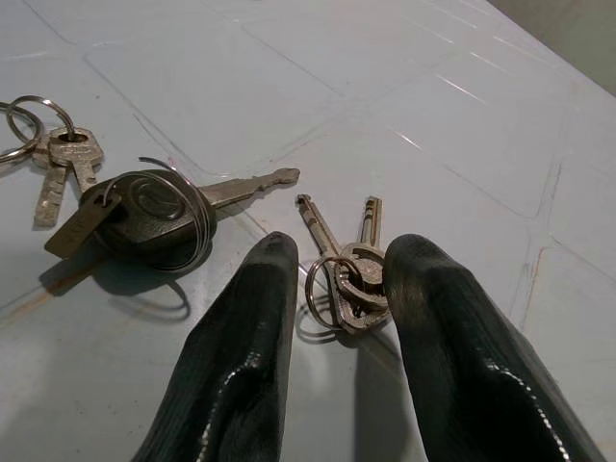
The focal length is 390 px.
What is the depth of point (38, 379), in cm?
8.6
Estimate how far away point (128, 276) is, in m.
0.108
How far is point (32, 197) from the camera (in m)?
0.117
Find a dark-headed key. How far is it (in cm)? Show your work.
Location: (144, 223)
Endpoints: (171, 171), (172, 266)
Size in the image = √((172 - 171)² + (266 - 171)²) = 95 px
Physical size ≈ 2.7 cm
Distance from the camera = focal length · physical size / size in the image = 390 · 2.7 / 95 = 11.1 cm
